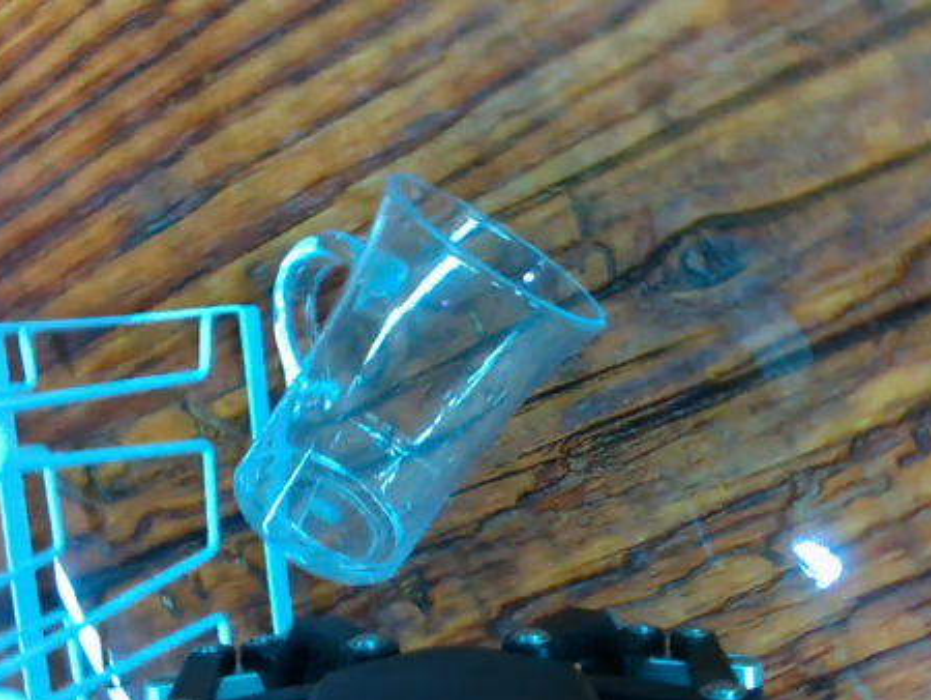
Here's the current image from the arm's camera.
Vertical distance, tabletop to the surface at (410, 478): 42 mm
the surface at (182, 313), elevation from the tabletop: 0 mm
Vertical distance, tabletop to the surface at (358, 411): 50 mm
